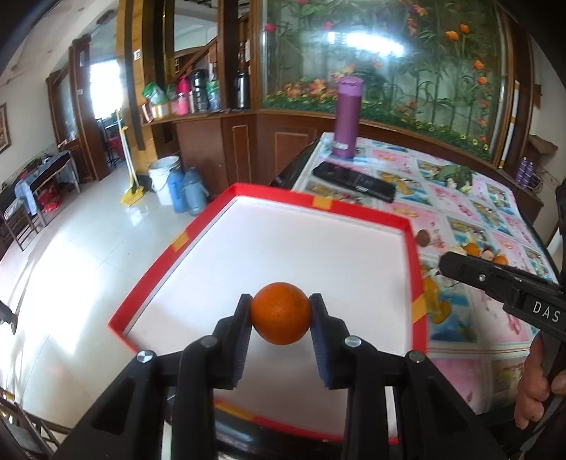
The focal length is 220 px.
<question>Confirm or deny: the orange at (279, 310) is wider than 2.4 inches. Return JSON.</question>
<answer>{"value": false}</answer>
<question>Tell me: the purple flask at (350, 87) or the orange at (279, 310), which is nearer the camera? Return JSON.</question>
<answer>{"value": "orange"}</answer>
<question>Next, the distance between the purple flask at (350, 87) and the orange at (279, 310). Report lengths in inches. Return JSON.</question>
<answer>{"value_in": 20.6}</answer>
